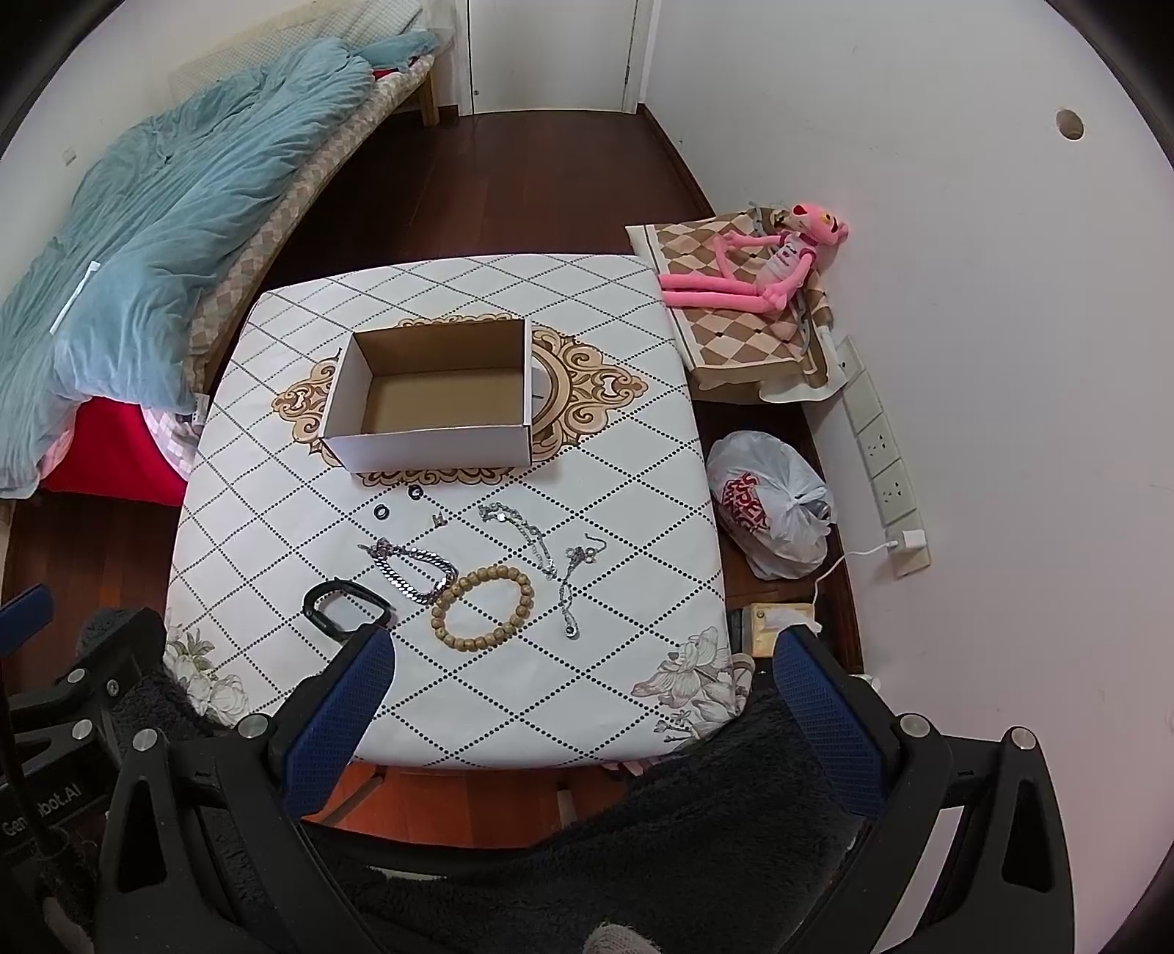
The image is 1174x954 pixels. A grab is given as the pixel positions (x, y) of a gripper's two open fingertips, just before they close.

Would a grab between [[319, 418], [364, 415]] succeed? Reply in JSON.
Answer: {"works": true}

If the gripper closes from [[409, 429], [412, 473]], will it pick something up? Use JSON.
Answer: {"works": true}

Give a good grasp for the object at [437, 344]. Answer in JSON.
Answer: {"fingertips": [[442, 421], [462, 474]]}

